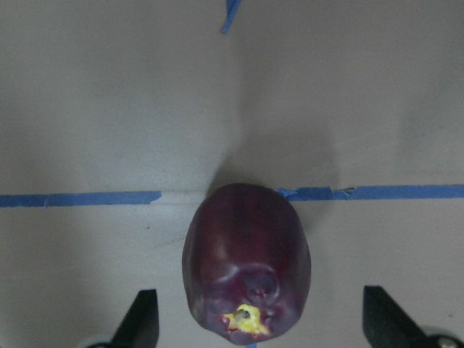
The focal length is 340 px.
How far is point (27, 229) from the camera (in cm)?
24.7
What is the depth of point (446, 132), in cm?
19.4
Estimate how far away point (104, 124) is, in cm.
20.7
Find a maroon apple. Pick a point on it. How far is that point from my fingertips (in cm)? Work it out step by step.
Where the fingertips would meet: pixel (258, 295), depth ≈ 16.0 cm
Maroon apple: pixel (247, 260), depth ≈ 15.9 cm
Forward = object depth - fingertip depth = 15.9 - 16.0 = -0.1 cm
Right of the fingertips ≈ -0.5 cm
Down from the fingertips ≈ -1.7 cm
Total distance = √(forward² + right² + down²) = √((-0.1)² + (-0.5)² + (-1.7)²) = 1.8 cm
